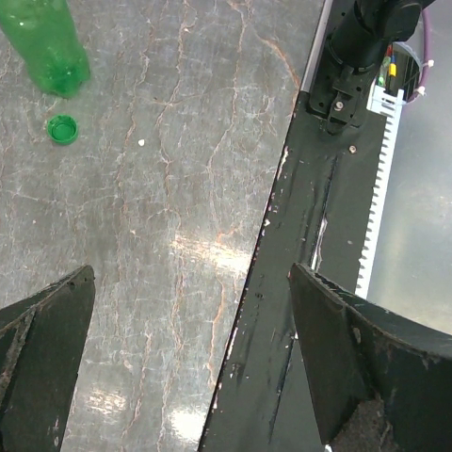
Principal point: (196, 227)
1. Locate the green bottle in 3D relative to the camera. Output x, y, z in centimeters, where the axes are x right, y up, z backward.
(-13.1, 16.5, -30.3)
